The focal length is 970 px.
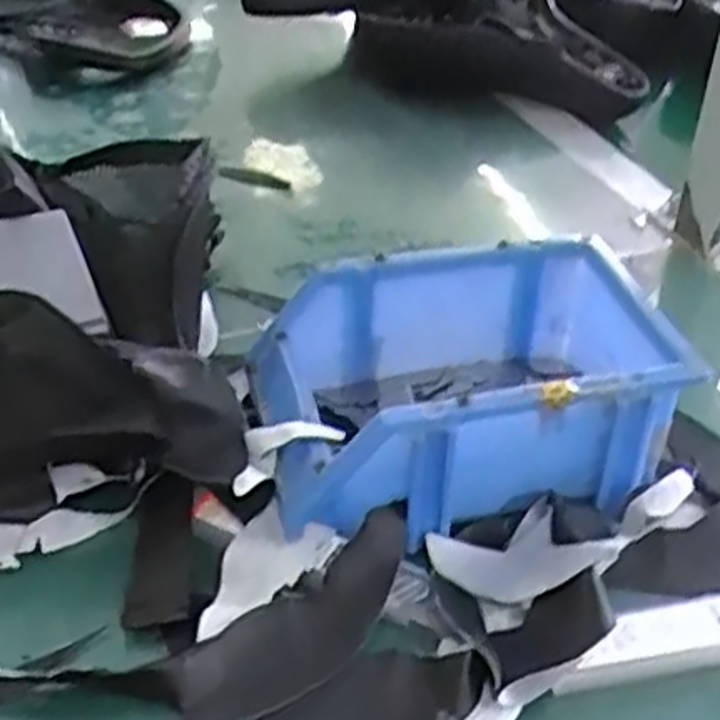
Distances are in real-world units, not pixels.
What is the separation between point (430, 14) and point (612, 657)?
70.3cm

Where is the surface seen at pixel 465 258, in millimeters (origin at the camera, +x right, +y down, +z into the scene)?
(52, -50, 478)

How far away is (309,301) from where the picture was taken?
46.7 centimetres

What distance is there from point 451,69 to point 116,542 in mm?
619

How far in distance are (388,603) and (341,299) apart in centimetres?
15.5

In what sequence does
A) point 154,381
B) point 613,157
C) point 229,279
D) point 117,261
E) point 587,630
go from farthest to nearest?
point 613,157 > point 117,261 > point 229,279 > point 154,381 > point 587,630

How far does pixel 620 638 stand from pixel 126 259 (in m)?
0.468

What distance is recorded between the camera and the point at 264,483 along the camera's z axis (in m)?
0.404

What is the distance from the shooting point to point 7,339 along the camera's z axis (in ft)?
1.450

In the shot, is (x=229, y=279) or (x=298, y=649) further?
(x=229, y=279)

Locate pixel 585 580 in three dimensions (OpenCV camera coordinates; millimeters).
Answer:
(89, 87, 382)

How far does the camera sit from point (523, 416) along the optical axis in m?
0.393

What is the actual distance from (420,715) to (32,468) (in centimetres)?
19.9

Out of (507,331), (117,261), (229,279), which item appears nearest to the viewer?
(507,331)

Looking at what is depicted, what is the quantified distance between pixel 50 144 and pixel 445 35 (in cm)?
39.0

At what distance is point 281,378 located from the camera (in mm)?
460

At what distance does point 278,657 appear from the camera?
0.369m

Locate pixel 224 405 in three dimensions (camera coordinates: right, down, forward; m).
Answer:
(-0.060, 0.020, 0.433)

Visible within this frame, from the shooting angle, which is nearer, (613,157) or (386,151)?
(613,157)

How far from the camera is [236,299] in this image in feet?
1.928

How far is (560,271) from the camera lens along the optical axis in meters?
0.491

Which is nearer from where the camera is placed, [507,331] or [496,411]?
[496,411]

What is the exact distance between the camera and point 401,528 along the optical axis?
402 millimetres
